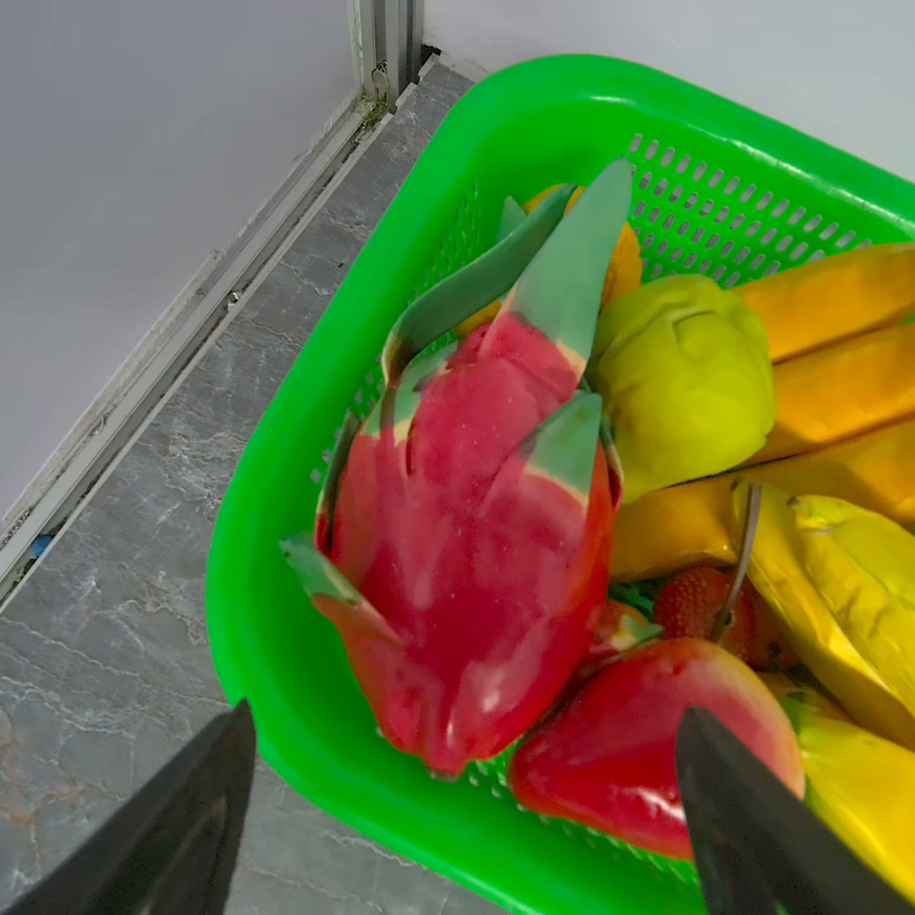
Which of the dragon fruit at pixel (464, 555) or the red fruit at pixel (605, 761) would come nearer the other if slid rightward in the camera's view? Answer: the dragon fruit
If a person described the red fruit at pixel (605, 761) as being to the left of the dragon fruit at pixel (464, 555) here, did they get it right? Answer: no
